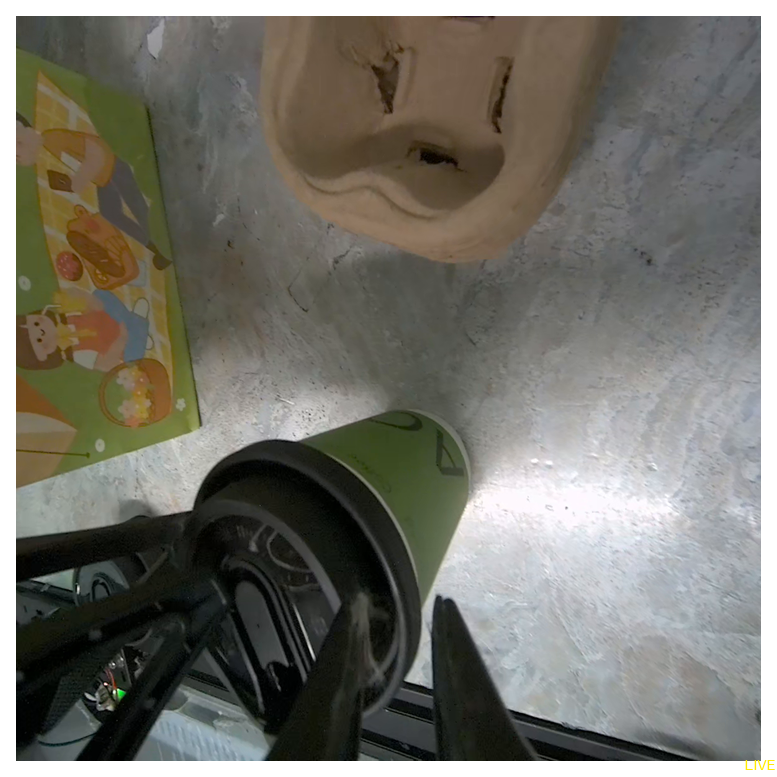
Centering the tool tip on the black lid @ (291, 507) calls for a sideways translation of 2.9 cm to the left.
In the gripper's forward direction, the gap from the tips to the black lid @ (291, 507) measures 3.0 cm.
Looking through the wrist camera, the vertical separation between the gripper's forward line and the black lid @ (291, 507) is 0.4 cm up.
